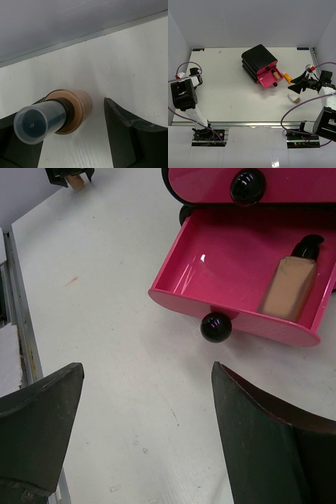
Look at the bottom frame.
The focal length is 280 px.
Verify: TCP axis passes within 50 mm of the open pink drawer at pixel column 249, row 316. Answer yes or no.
No

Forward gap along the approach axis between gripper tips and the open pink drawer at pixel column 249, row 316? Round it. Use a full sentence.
The axial distance from the jaws to the open pink drawer at pixel column 249, row 316 is 9 cm.

